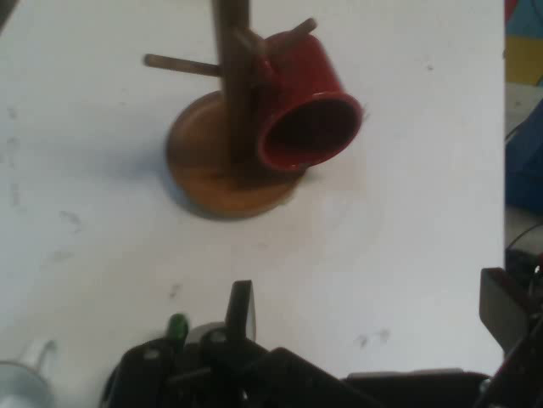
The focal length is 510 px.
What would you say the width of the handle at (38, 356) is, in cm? My estimate is 3 cm.
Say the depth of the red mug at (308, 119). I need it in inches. Its depth is about 20 in.
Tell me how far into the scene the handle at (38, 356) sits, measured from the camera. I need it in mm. The handle at (38, 356) sits about 449 mm away.
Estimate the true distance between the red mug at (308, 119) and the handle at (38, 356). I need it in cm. That's roughly 33 cm.
